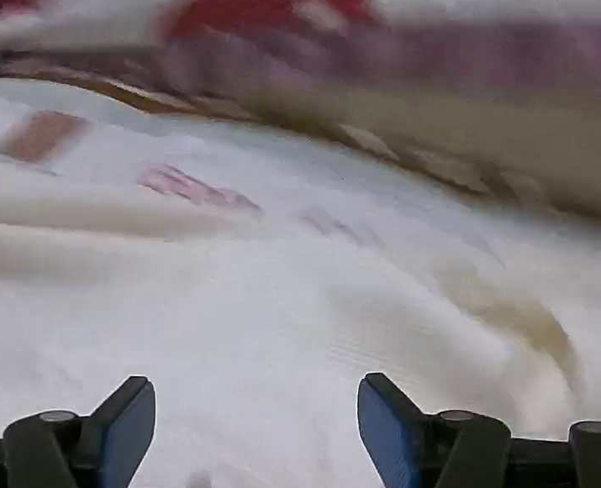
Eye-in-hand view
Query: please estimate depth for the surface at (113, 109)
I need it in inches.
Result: 18.8 in
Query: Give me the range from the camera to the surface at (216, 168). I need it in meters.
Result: 0.409 m
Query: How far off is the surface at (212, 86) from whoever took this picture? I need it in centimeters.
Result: 46.8 cm
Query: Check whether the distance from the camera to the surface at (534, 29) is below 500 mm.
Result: yes
